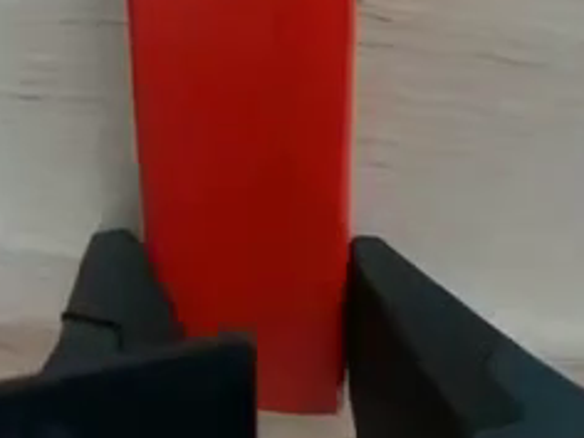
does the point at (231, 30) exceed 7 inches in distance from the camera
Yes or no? No.
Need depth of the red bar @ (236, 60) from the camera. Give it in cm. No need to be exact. I'd say 8 centimetres.
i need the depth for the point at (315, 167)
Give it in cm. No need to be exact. Close to 9 centimetres.
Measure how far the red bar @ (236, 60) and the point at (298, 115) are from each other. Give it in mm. Just about 9 millimetres.
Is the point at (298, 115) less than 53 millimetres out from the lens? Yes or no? No.
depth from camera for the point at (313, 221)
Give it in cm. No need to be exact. Roughly 9 centimetres.
